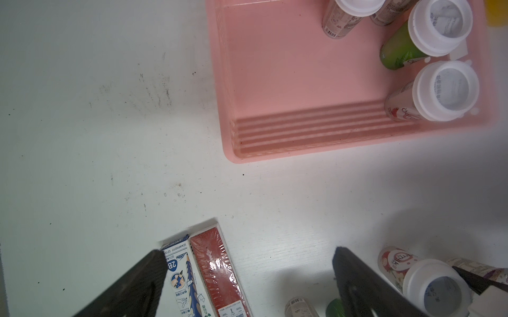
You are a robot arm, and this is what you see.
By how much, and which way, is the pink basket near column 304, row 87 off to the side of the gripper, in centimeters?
8.8 centimeters to the right
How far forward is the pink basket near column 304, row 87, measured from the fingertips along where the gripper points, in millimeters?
248 millimeters
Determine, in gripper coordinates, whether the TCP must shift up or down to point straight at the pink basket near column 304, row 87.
up
